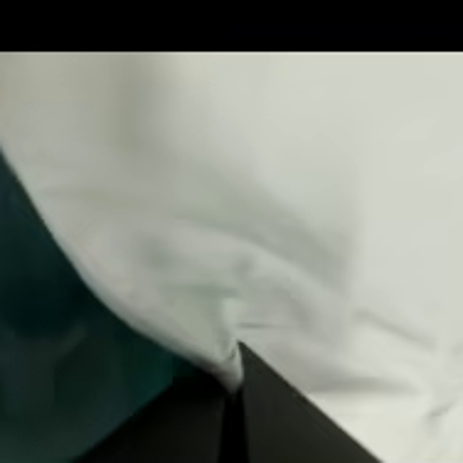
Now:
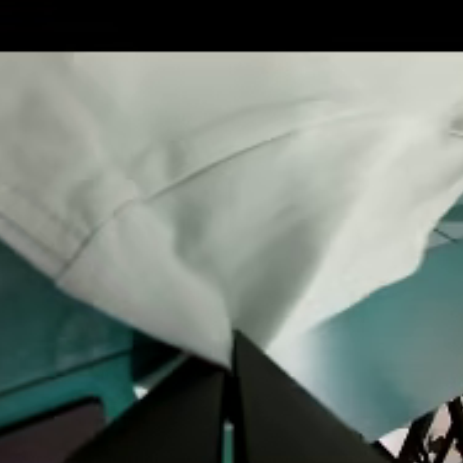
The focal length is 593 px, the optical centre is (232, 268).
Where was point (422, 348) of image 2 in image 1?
out of view
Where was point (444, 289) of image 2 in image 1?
out of view
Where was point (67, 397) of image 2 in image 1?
out of view
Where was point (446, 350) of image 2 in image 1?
out of view
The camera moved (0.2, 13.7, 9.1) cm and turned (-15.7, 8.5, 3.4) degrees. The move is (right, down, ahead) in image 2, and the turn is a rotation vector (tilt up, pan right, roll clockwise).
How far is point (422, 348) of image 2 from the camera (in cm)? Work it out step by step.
In image 1: out of view, so can't triangulate
Depth by eye ≈ 43.5 cm
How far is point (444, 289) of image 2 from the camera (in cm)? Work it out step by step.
In image 1: out of view, so can't triangulate
Depth by eye ≈ 41.5 cm
